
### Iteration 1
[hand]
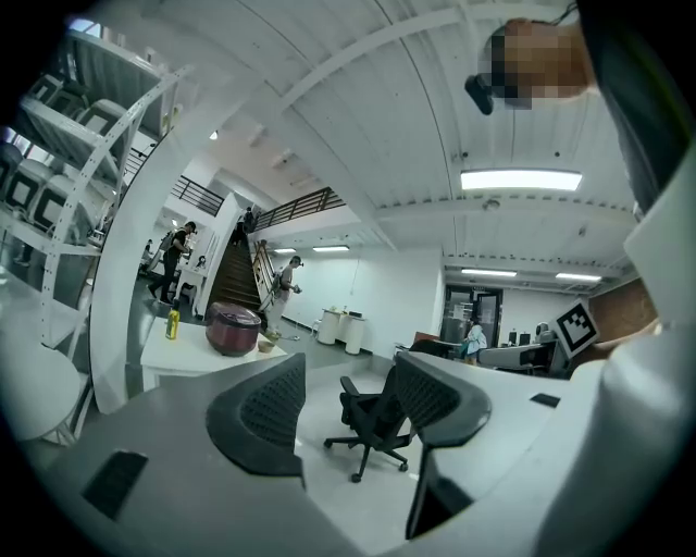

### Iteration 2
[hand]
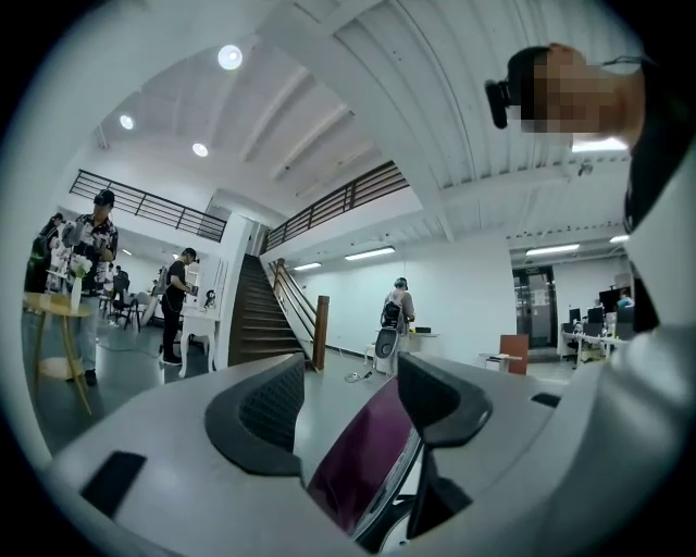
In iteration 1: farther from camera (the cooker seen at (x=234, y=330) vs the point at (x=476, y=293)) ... The point at (x=476, y=293)
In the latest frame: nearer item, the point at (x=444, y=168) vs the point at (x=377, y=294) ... The point at (x=444, y=168)
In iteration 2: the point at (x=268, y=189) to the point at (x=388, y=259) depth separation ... 2.34 m
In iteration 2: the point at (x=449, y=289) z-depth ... 2.67 m
